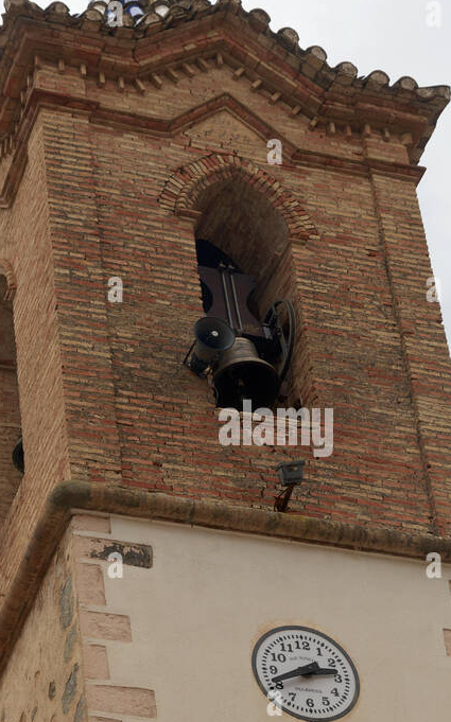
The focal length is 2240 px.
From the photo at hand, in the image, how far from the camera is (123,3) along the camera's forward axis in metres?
23.1

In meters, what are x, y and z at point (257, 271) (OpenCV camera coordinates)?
(0.29, -0.80, 20.10)

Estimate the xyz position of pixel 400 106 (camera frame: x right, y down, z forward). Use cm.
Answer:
(164, -238, 2103)

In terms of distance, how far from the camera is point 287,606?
16.6 meters

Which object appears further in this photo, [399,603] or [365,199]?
[365,199]

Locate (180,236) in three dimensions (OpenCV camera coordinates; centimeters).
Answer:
(-38, -105, 1913)

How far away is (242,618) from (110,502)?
1.31m

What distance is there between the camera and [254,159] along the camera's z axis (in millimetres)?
20121

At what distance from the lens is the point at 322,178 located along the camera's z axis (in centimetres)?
2033

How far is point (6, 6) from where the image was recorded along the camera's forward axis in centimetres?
1993

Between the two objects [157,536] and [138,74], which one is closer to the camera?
[157,536]

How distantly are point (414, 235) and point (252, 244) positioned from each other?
147cm

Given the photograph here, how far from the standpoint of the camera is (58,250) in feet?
60.4

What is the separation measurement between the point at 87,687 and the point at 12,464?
184 inches

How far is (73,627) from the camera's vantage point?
15.8m

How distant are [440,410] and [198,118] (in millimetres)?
3596

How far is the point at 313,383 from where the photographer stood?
726 inches

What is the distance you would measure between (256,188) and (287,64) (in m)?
1.54

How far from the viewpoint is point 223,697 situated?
15737mm

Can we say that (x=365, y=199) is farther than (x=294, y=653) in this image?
Yes

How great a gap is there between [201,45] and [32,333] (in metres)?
3.66
